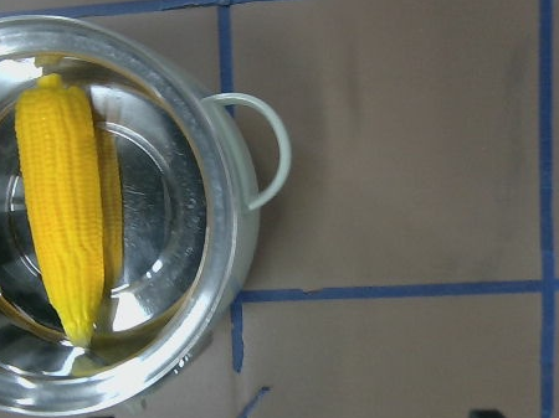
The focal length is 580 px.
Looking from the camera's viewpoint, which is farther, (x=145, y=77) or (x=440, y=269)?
(x=440, y=269)

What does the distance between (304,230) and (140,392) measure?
18.0cm

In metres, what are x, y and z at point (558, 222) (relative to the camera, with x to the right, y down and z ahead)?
(0.212, 0.011, 0.452)

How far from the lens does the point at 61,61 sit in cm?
36.5

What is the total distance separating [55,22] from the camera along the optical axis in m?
0.329

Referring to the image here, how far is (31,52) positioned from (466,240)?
1.104ft

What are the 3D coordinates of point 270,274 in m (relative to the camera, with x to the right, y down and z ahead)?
(-0.008, 0.053, 0.462)

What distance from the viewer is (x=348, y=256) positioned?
459 millimetres

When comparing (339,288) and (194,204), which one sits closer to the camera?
(194,204)

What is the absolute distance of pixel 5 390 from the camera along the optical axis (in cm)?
34.2

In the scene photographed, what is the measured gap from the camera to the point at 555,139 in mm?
448

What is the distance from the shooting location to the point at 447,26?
1.460 feet

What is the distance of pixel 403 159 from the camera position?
45.3cm

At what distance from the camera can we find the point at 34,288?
42.3 centimetres

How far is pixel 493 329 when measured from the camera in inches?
18.08

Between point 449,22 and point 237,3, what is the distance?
0.528ft

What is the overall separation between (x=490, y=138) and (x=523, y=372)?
0.185 metres

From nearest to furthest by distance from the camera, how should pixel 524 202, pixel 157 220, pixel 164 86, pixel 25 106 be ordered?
pixel 164 86
pixel 25 106
pixel 157 220
pixel 524 202

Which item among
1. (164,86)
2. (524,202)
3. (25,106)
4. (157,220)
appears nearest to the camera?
(164,86)

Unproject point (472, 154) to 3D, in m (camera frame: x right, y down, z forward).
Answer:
(0.147, -0.042, 0.451)

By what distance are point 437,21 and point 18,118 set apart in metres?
0.312

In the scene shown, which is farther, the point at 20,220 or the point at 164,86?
the point at 20,220

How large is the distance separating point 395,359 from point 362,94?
21.0 centimetres
